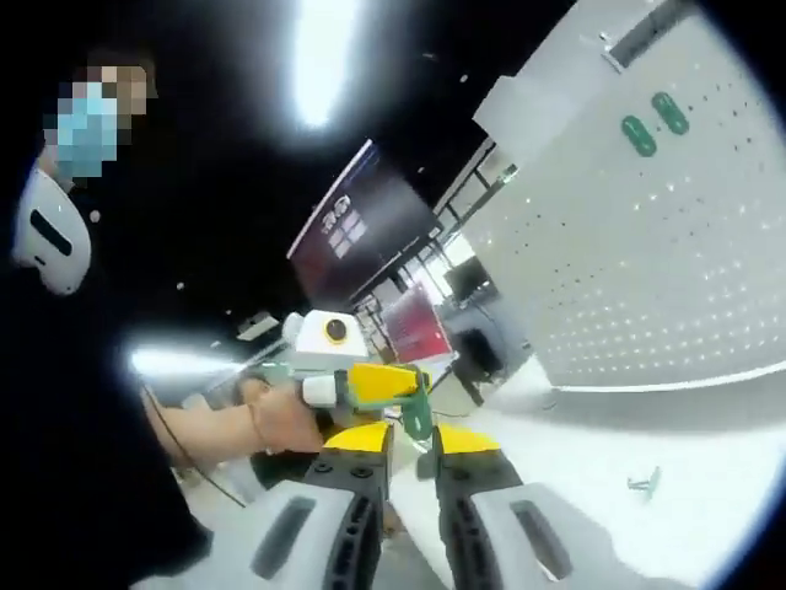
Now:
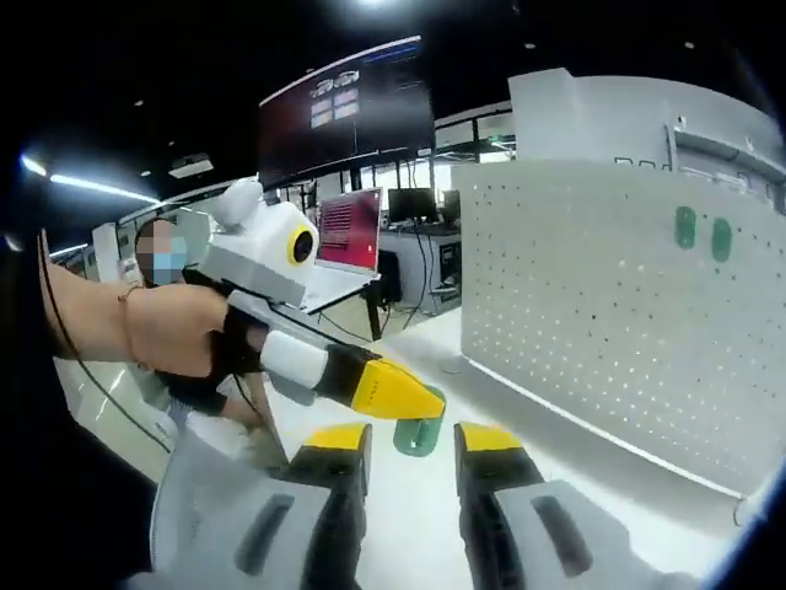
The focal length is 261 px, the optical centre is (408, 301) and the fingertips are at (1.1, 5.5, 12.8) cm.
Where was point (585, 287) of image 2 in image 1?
[622, 254]
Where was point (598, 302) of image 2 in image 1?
[641, 259]
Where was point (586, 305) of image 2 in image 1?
[633, 270]
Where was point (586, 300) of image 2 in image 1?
[630, 265]
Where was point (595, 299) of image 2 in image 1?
[636, 258]
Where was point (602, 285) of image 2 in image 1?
[635, 240]
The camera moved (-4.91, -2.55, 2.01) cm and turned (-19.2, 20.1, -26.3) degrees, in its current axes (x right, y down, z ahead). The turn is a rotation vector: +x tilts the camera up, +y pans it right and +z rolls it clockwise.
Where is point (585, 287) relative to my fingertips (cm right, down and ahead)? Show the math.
Match in image 1: (622, 254)
Lens distortion: too large to triangulate
Depth by eye ≈ 27.5 cm
Right of the camera ≈ 22.3 cm
Down from the camera ≈ -1.9 cm
From the fingertips = (right, down, depth) − fingertips = (22.3, -1.9, 27.5) − (1.1, 5.5, 12.8) = (21.2, -7.4, 14.7) cm
Between the fingers? no
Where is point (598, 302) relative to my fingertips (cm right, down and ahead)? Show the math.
Match in image 1: (641, 259)
Lens distortion: too large to triangulate
Depth by eye ≈ 26.3 cm
Right of the camera ≈ 23.7 cm
Down from the camera ≈ 0.1 cm
From the fingertips = (right, down, depth) − fingertips = (23.7, 0.1, 26.3) − (1.1, 5.5, 12.8) = (22.6, -5.4, 13.5) cm
Between the fingers? no
